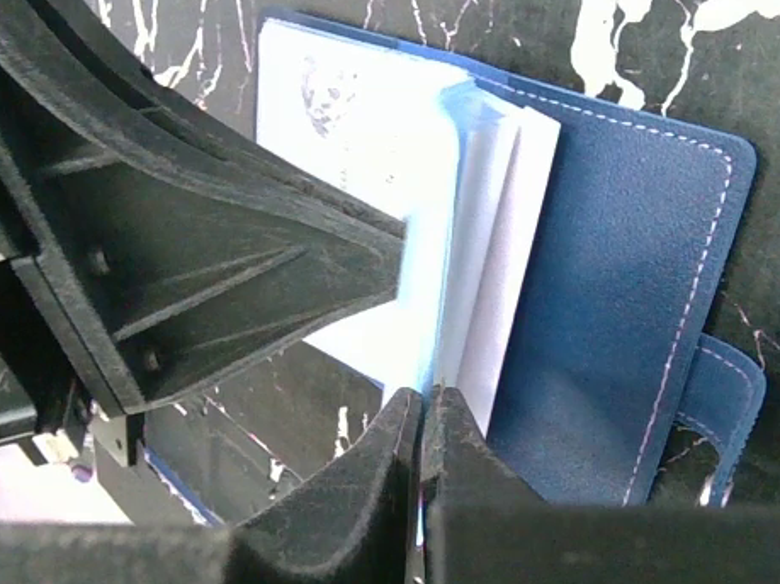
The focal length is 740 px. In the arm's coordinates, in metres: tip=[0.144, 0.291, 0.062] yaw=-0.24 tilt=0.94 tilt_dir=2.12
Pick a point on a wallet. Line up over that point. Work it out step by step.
Wallet: pixel (617, 372)
Going straight down, the gripper lands at: (556, 352)
Offset right in the picture: about 0.017 m
Offset up in the picture: about -0.002 m
Picture right, in the arm's axes = (cos(yaw), sin(yaw)) = (cos(-0.24), sin(-0.24)) = (0.971, -0.238)
Picture up, in the arm's axes = (-sin(yaw), cos(yaw)) = (0.238, 0.971)
Move = offset right * picture right + offset up * picture up = 0.017 * (0.971, -0.238) + (-0.002) * (0.238, 0.971) = (0.016, -0.006) m
New position = tip + move = (0.144, 0.291) + (0.016, -0.006) = (0.160, 0.285) m
Distance to move = sqrt(0.016^2 + (-0.006)^2) = 0.017 m
Lined up before moving (within 0.02 m)? 0.017 < 0.02, so yes
